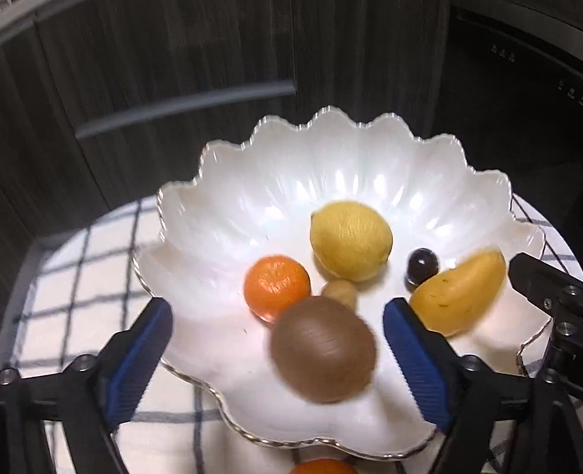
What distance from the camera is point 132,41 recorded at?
50.7 centimetres

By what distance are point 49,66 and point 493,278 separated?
2.883 ft

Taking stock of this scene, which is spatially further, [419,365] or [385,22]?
[385,22]

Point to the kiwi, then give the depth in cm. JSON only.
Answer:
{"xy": [324, 349], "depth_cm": 15.2}

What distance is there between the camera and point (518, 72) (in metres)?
0.42

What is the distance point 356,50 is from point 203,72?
37.2 centimetres

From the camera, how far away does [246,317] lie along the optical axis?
21.4 centimetres

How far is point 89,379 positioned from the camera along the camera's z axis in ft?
0.20

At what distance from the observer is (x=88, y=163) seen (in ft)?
2.27

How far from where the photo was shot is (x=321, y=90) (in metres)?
0.70

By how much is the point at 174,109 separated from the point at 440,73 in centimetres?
70.5

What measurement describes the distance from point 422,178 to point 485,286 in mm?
133

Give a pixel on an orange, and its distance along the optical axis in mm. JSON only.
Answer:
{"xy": [277, 285], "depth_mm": 193}

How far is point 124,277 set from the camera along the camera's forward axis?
0.820 feet

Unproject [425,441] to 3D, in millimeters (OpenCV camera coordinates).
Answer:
(59, 90, 103)

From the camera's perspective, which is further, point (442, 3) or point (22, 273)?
point (22, 273)

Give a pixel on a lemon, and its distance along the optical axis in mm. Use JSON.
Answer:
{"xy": [351, 240], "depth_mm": 199}

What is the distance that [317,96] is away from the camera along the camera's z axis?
0.71m

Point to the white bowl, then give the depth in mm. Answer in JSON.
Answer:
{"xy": [232, 189], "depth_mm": 260}

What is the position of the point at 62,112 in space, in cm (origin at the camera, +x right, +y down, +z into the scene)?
(-57.9, -30.9, 56.7)

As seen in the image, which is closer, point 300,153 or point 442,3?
point 300,153
